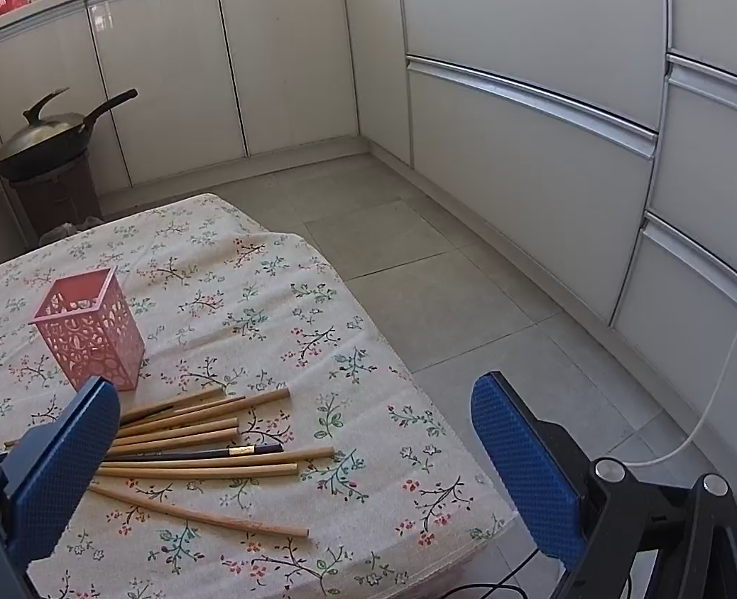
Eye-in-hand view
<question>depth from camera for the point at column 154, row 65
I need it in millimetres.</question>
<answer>1053</answer>
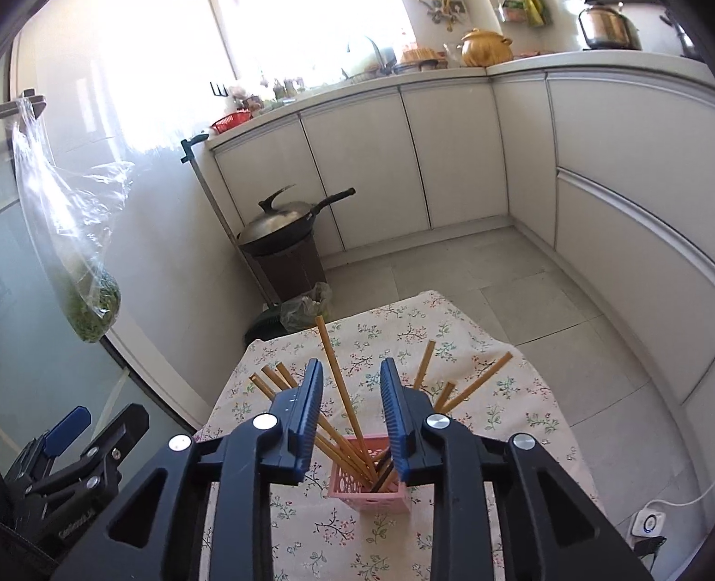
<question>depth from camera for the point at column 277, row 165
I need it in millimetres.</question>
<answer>1048</answer>
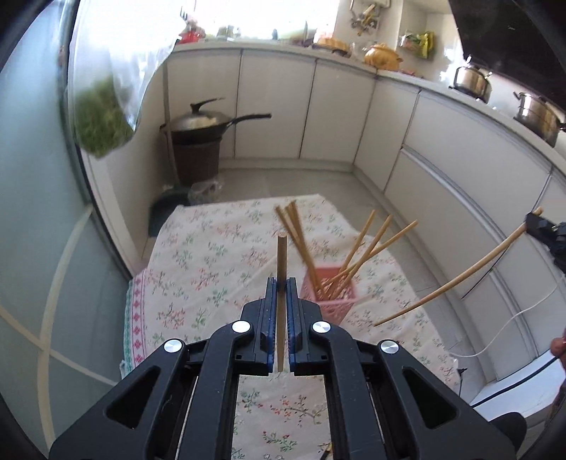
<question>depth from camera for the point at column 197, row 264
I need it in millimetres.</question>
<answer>437</answer>
